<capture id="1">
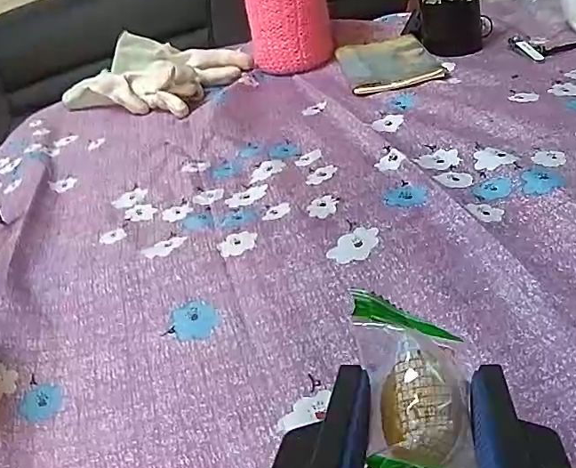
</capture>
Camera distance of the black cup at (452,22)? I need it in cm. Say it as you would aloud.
forty-seven centimetres

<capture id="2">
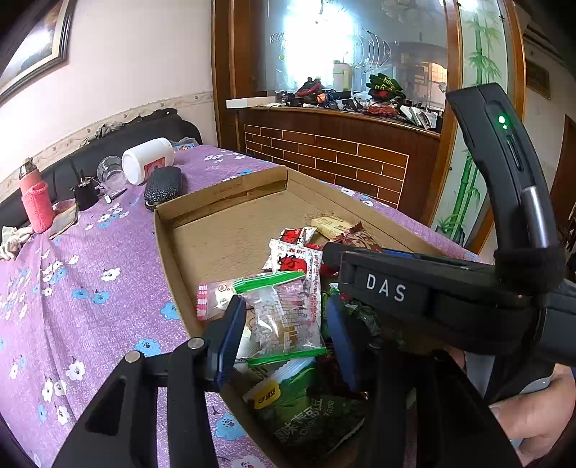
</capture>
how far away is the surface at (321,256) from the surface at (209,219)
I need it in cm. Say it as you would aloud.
eighteen centimetres

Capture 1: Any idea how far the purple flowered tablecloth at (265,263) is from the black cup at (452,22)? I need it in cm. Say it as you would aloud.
thirty-three centimetres

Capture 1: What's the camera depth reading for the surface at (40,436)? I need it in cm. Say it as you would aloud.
twenty-two centimetres

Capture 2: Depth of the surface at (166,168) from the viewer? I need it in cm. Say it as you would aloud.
thirty-seven centimetres

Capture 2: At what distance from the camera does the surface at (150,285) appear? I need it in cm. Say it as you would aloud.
nineteen centimetres

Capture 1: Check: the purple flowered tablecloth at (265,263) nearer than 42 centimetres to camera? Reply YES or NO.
YES

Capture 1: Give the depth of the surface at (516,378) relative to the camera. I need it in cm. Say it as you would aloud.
eighteen centimetres

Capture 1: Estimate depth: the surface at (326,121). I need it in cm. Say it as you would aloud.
forty centimetres

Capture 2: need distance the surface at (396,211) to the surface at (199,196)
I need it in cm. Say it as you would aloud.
twenty-seven centimetres

